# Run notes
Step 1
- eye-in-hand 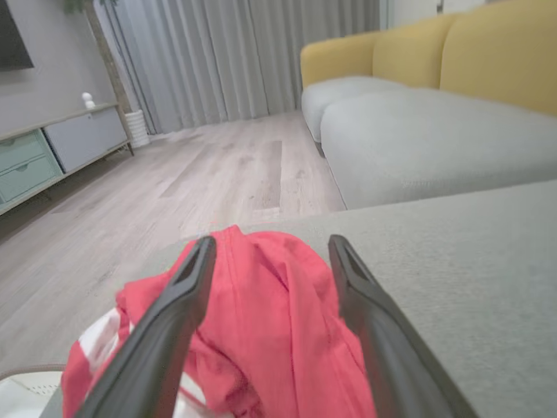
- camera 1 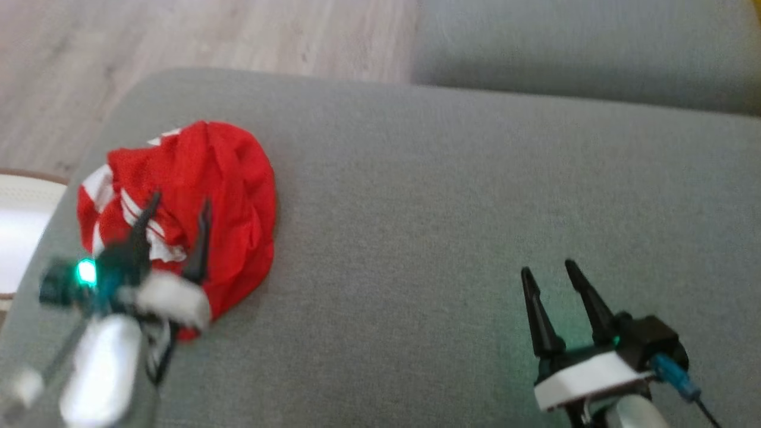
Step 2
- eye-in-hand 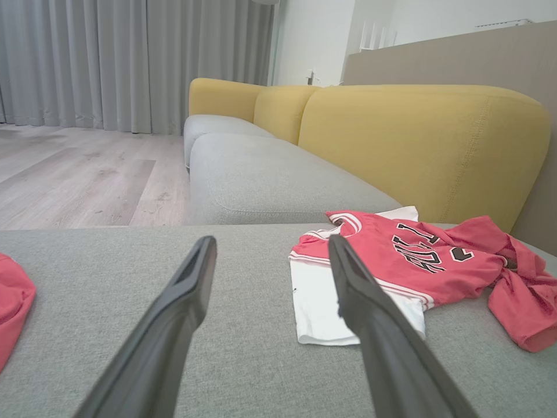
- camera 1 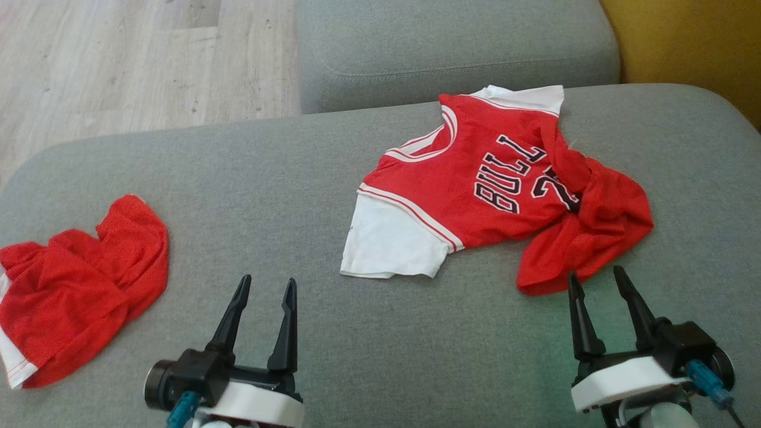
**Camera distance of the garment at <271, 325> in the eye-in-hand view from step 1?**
Looks like 16.5 cm.

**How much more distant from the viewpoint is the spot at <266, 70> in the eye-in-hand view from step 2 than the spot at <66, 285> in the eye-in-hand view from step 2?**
323.2 cm.

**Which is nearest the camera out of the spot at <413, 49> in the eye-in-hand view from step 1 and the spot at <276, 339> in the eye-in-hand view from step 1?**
The nearer one is the spot at <276, 339> in the eye-in-hand view from step 1.

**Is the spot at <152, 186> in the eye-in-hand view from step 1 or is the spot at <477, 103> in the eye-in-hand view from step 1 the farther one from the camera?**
The farther one is the spot at <152, 186> in the eye-in-hand view from step 1.

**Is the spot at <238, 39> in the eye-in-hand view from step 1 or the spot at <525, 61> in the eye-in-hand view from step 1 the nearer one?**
The closer one is the spot at <525, 61> in the eye-in-hand view from step 1.

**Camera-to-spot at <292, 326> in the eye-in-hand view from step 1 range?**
Its depth is about 17.2 cm.

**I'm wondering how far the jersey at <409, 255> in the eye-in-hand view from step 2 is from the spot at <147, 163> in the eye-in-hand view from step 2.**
It's about 209.5 cm.

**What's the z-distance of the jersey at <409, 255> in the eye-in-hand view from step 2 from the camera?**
I'd say 38.4 cm.

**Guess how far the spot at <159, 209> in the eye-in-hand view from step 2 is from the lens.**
Roughly 136.1 cm.

